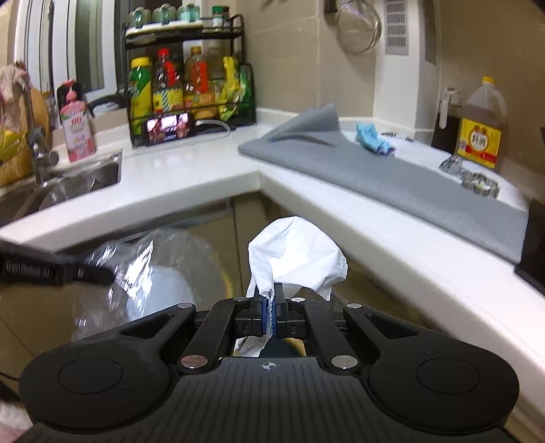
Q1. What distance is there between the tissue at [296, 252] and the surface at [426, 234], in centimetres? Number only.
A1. 18.1

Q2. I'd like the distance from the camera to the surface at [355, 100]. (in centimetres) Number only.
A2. 61.5

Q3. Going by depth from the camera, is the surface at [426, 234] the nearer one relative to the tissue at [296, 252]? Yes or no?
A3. no

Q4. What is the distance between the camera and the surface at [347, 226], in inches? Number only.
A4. 10.9

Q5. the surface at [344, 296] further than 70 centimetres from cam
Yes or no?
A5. no

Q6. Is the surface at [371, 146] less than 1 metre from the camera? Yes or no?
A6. yes

